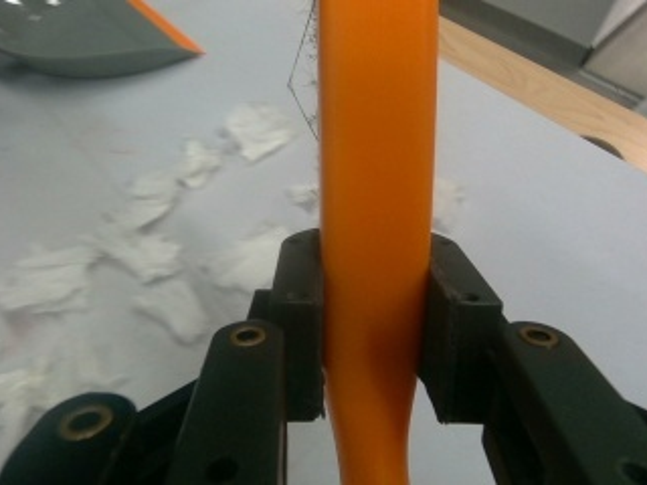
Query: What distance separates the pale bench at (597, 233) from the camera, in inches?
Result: Depth: 11.4 inches.
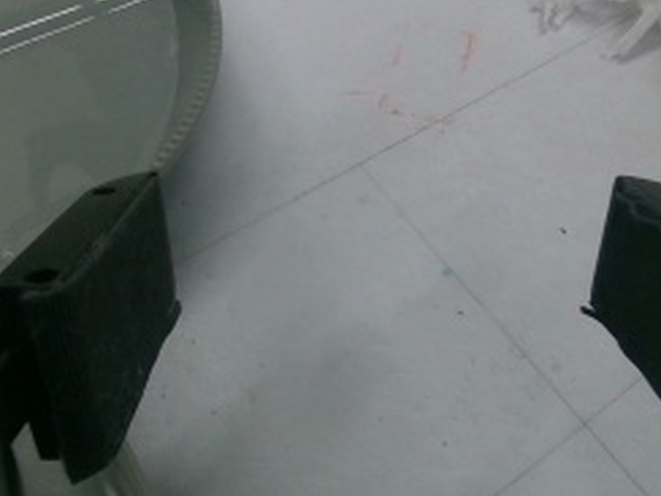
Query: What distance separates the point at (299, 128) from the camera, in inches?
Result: Depth: 7.2 inches.
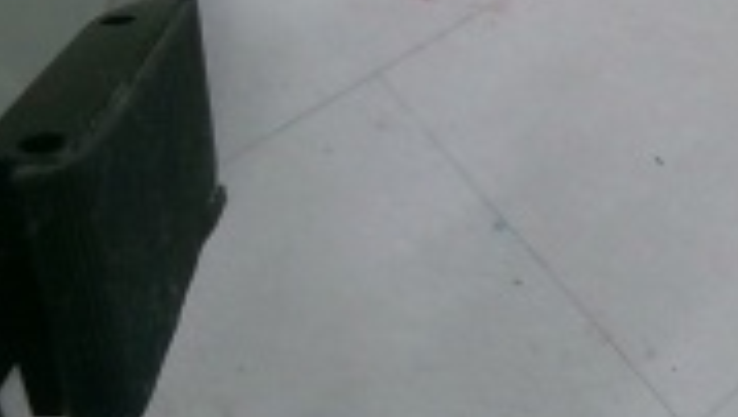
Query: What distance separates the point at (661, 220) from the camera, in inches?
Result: Depth: 6.7 inches.
